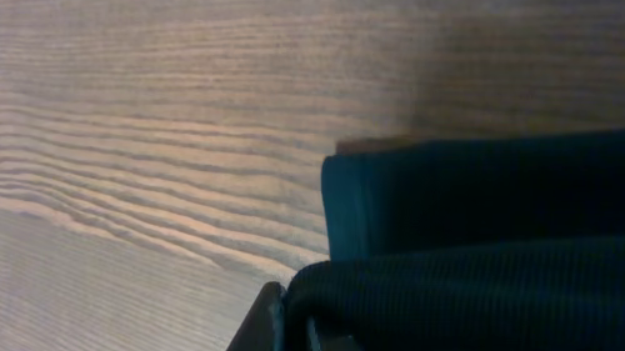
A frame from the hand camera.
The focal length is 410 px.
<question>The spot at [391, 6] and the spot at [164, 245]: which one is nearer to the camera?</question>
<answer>spot at [391, 6]</answer>
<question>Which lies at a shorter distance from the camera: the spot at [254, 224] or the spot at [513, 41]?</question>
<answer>spot at [513, 41]</answer>
